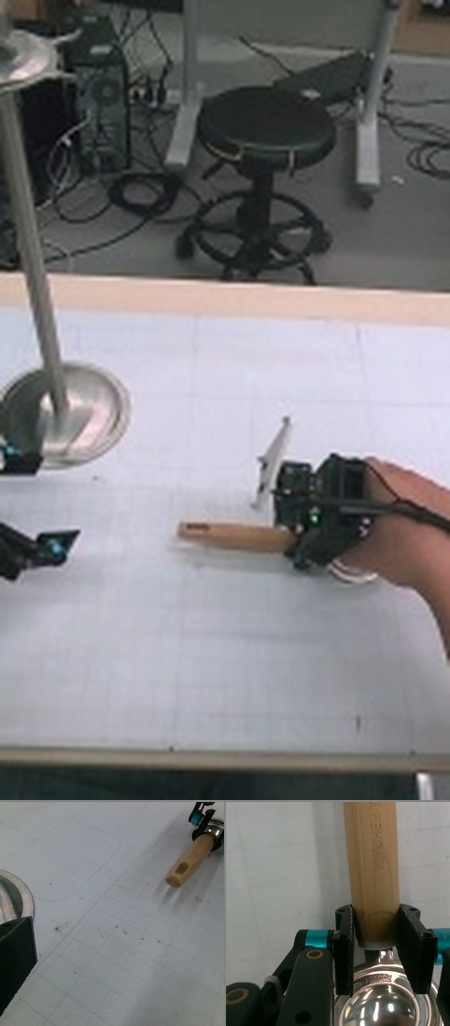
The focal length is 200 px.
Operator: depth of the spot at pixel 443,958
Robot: Around 2.6 inches.
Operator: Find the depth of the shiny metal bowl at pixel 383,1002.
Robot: 3.8 inches.
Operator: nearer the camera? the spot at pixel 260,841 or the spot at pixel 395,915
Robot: The spot at pixel 395,915 is the nearer one.
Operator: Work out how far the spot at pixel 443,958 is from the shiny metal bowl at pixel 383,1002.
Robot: About 1.7 inches, straight-line.
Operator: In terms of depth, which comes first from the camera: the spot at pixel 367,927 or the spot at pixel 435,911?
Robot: The spot at pixel 367,927 is closer to the camera.
